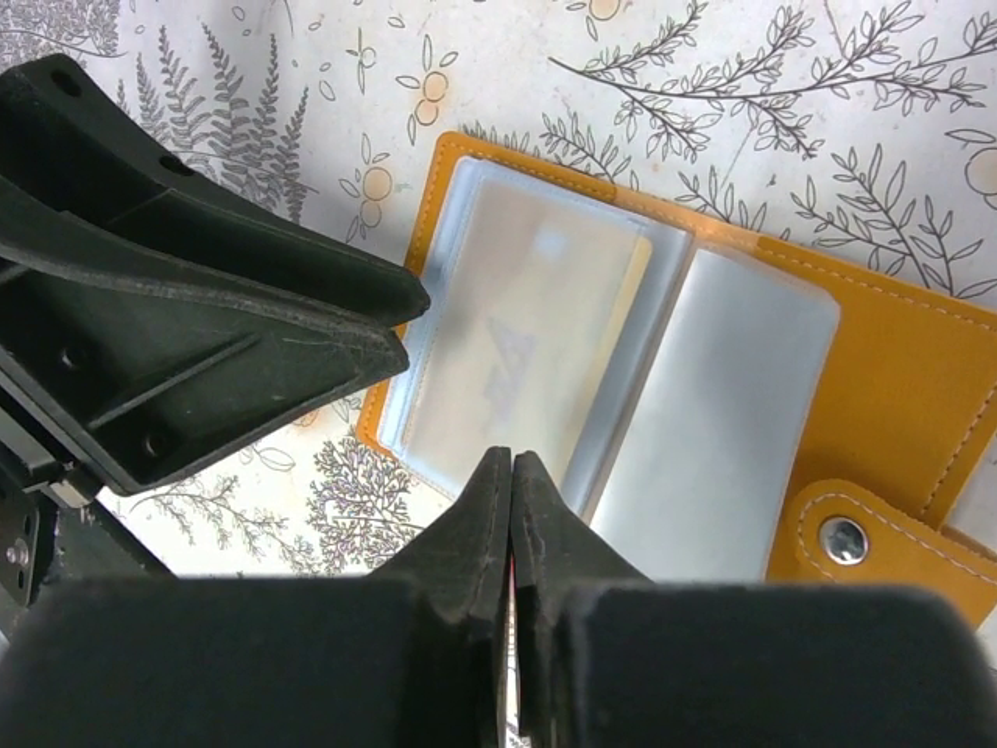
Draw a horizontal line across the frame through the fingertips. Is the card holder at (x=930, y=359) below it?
no
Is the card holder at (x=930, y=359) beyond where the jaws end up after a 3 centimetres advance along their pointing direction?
no
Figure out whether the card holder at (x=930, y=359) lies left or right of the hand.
right
